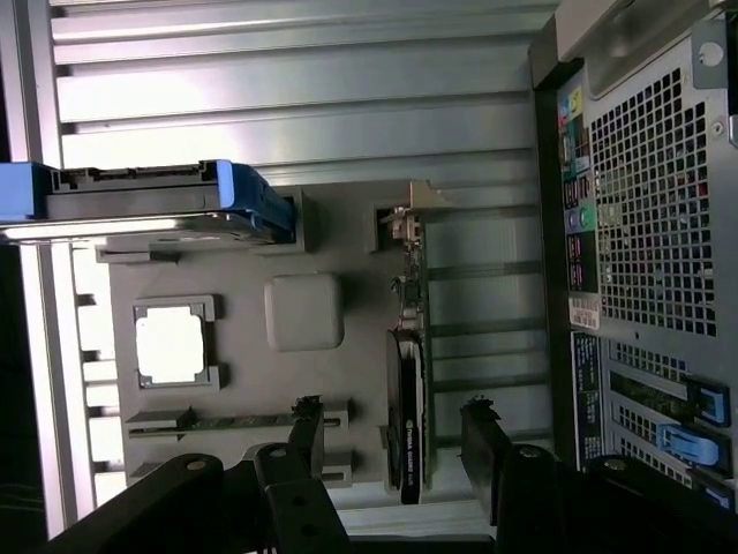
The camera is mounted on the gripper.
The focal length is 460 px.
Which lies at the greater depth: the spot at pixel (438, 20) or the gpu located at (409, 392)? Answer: the spot at pixel (438, 20)
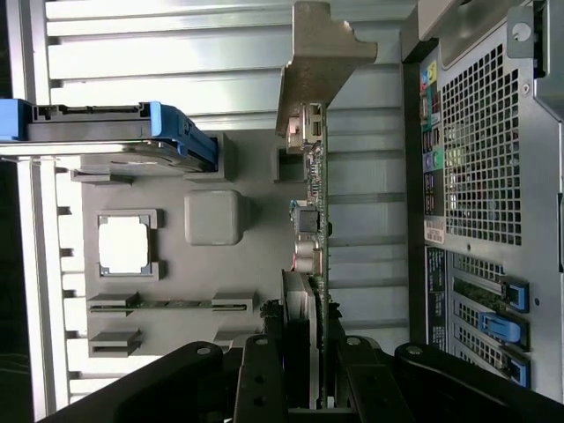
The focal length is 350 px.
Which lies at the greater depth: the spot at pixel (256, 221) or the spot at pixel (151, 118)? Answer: the spot at pixel (256, 221)
